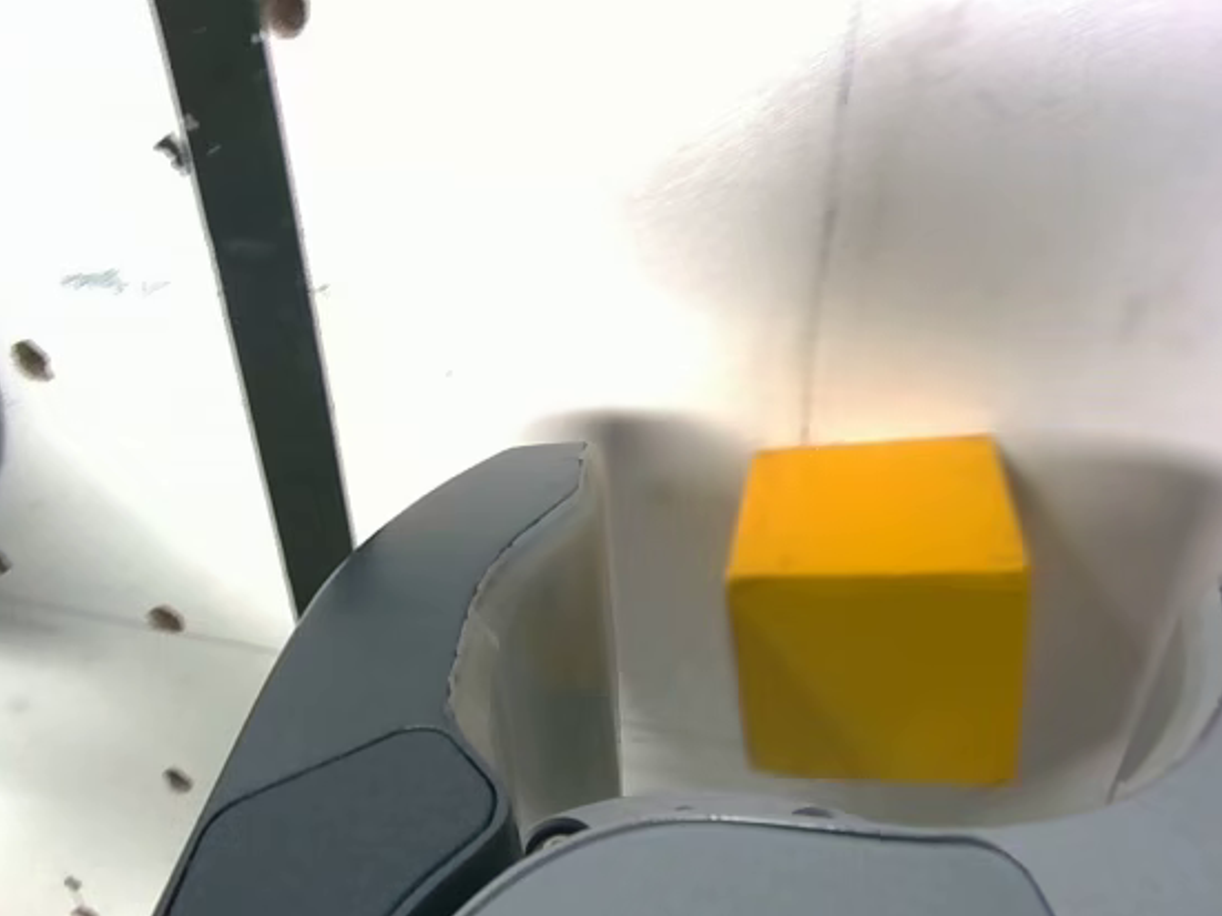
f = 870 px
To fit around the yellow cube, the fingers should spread 4 centimetres.
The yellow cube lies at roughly 12 centimetres from the camera.
